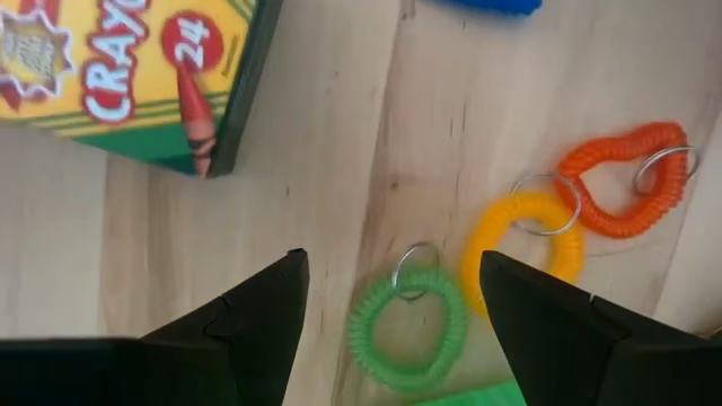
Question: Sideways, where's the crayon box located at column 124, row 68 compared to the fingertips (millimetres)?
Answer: Left 73 millimetres.

